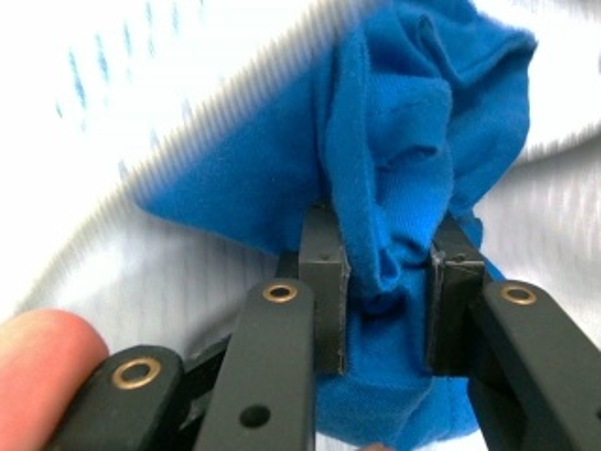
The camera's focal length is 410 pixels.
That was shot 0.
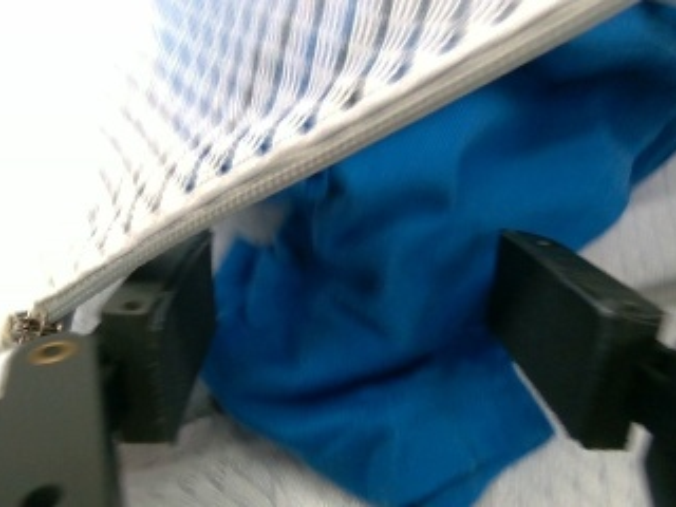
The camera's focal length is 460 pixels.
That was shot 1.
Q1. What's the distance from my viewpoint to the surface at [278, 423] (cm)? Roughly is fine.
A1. 9 cm.

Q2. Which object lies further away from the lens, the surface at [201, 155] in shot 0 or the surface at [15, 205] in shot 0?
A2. The surface at [15, 205] in shot 0.

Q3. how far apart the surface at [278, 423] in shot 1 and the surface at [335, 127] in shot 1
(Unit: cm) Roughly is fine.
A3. 6 cm.

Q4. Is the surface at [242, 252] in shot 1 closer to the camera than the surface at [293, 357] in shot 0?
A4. Nope.

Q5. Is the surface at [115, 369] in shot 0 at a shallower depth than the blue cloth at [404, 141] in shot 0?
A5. Yep.

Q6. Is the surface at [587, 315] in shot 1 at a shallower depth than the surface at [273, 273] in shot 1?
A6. Yep.

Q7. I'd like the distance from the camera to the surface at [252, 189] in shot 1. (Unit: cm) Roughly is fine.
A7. 7 cm.

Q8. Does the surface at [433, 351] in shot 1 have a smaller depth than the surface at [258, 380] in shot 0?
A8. Nope.

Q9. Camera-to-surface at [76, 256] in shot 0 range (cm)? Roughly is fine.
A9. 12 cm.

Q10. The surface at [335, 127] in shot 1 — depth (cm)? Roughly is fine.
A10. 7 cm.

